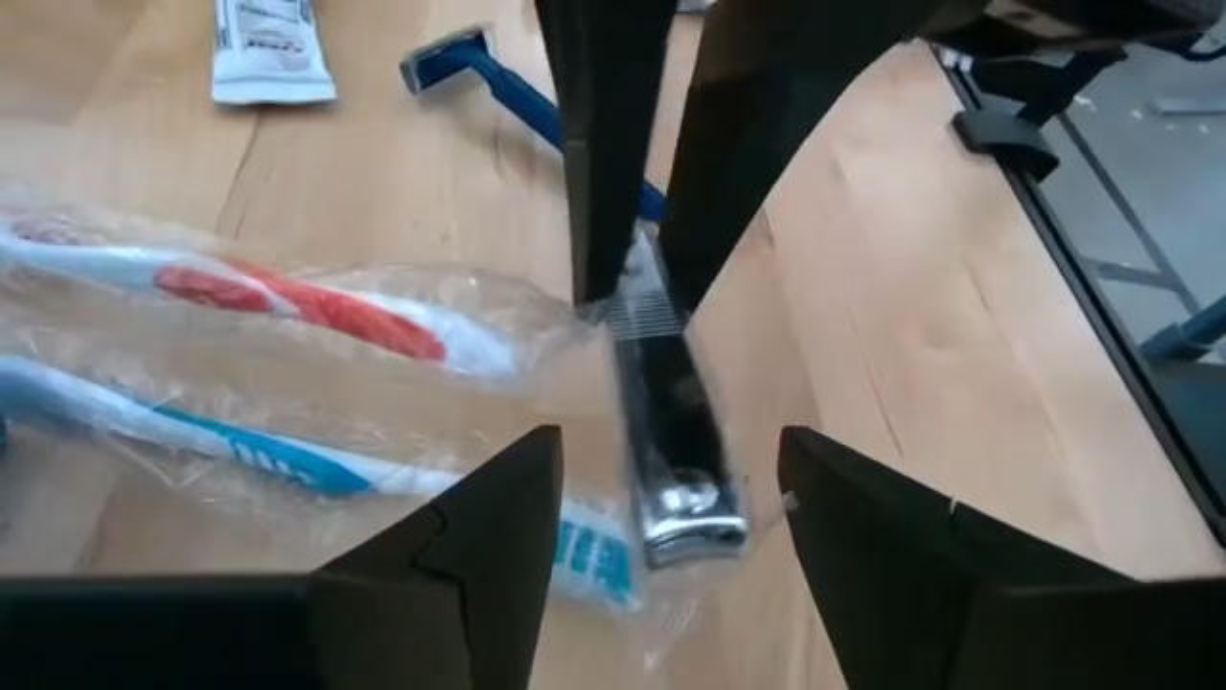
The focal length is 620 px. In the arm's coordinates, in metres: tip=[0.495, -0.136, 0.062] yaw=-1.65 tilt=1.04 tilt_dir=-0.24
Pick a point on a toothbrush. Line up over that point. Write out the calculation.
Toothbrush: at (52, 401)
Going straight down, the gripper lands at: (675, 458)
Offset right in the image ≈ -0.127 m
Offset up in the image ≈ 0.023 m
Image right, in the arm's axes = (cos(yaw), sin(yaw)) = (cos(-1.65), sin(-1.65)) = (-0.079, -0.997)
Image up, in the arm's axes = (-sin(yaw), cos(yaw)) = (0.997, -0.079)
Move = offset right * image right + offset up * image up = -0.127 * (-0.079, -0.997) + 0.023 * (0.997, -0.079) = (0.033, 0.125) m
Goal = tip + move = (0.495, -0.136) + (0.033, 0.125) = (0.528, -0.011) m
Distance to move = sqrt(0.033^2 + 0.125^2) = 0.129 m
Lined up to begin with (within 0.02 m)? 0.129 >= 0.02, so no
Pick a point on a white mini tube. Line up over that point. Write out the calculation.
White mini tube: at (271, 69)
Going straight down, the gripper lands at: (675, 458)
Offset right in the image ≈ -0.121 m
Offset up in the image ≈ 0.147 m
Image right, in the arm's axes = (cos(yaw), sin(yaw)) = (cos(-1.65), sin(-1.65)) = (-0.079, -0.997)
Image up, in the arm's axes = (-sin(yaw), cos(yaw)) = (0.997, -0.079)
Move = offset right * image right + offset up * image up = -0.121 * (-0.079, -0.997) + 0.147 * (0.997, -0.079) = (0.156, 0.109) m
Goal = tip + move = (0.495, -0.136) + (0.156, 0.109) = (0.651, -0.027) m
Distance to move = sqrt(0.156^2 + 0.109^2) = 0.190 m
Lined up to begin with (within 0.02 m)? 0.190 >= 0.02, so no
